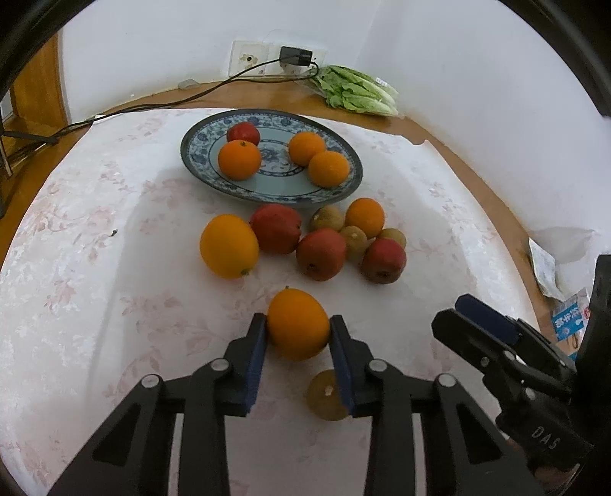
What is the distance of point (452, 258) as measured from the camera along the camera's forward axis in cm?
20.9

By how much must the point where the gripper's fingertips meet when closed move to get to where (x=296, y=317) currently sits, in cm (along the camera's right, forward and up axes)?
(0.0, -2.4, 0.9)

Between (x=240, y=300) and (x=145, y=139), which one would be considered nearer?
(x=240, y=300)

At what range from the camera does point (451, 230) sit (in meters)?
0.23

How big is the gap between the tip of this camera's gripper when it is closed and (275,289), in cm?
2.6

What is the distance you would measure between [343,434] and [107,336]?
147mm

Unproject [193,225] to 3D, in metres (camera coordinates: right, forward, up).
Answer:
(-0.073, 0.154, 0.025)

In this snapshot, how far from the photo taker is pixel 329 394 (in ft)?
0.32

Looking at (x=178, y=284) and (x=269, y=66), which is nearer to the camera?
(x=178, y=284)

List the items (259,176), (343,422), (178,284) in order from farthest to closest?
(259,176) → (178,284) → (343,422)

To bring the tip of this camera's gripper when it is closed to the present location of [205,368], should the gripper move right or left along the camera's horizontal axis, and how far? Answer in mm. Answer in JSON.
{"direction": "left", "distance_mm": 33}

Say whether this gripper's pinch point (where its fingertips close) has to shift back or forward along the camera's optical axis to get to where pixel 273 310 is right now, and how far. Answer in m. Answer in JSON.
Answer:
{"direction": "back", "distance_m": 0.019}

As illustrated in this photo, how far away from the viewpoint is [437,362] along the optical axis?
0.14 meters

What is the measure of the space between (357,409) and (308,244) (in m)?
0.10

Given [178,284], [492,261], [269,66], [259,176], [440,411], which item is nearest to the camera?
[440,411]

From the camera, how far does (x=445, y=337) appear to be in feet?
0.34

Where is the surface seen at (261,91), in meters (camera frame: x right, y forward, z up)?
(-0.064, 0.349, 0.314)

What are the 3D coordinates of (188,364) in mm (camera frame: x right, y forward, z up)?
(-58, 107, -55)

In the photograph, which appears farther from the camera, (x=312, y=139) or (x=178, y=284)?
(x=312, y=139)

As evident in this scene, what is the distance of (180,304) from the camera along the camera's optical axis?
12.3 centimetres

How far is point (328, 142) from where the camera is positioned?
0.24 meters

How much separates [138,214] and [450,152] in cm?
65.4

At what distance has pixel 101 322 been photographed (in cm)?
10.1

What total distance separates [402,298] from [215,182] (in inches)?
6.62

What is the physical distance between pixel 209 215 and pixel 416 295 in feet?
0.56

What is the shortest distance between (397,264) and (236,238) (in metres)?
0.10

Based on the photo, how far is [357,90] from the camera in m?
0.36
